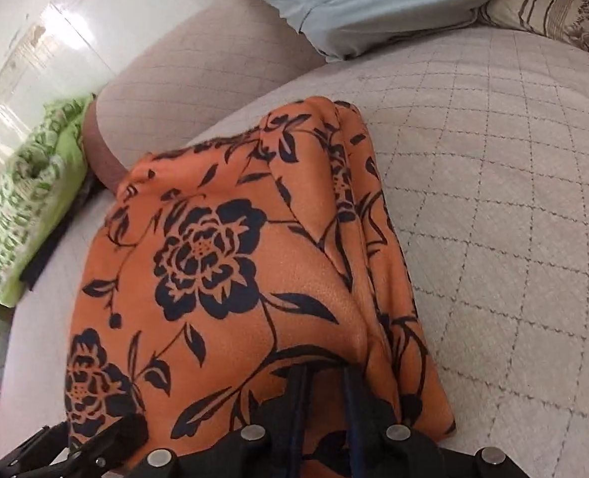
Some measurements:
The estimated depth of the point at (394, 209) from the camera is 18.9cm.
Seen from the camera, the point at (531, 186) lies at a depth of 14.7cm.
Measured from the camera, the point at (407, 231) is 17.3cm away.
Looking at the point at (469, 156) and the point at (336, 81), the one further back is the point at (336, 81).
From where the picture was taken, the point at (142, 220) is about 21.0cm away.
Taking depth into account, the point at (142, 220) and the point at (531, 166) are 27.3cm apart.
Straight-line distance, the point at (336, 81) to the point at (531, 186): 28.9cm.
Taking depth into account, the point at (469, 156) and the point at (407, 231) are 7.8cm apart.
